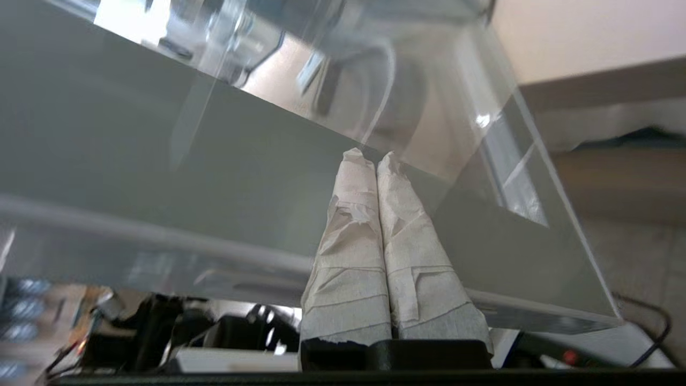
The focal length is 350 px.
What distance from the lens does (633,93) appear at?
346mm

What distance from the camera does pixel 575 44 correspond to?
0.35m

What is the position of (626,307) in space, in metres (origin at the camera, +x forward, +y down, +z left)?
(0.960, 0.314, -0.783)

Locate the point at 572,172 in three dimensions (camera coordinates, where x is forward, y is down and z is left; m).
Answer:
(0.798, -0.049, -0.524)

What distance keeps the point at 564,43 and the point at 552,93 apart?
0.170 ft

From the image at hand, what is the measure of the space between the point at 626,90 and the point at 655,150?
1.521 feet

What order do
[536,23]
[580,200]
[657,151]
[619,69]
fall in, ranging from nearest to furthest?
[619,69] → [536,23] → [657,151] → [580,200]

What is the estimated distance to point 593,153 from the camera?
2.509ft

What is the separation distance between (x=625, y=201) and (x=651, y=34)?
2.038ft

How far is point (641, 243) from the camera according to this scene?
974 millimetres

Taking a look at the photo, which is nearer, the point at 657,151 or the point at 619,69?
the point at 619,69

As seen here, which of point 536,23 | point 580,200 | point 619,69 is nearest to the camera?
point 619,69

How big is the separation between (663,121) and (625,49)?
35.7 centimetres

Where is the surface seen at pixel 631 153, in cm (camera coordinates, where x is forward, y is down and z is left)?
(70.9, -8.3, -58.7)

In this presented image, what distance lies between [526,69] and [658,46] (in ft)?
0.38

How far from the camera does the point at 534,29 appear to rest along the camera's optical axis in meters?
0.40

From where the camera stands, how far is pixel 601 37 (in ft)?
1.10

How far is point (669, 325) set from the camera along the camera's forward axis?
0.88 metres

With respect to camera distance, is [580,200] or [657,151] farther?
[580,200]

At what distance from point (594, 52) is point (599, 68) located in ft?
0.07

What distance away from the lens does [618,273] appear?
100.1 centimetres

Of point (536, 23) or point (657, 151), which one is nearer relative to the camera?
point (536, 23)

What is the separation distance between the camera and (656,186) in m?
0.67
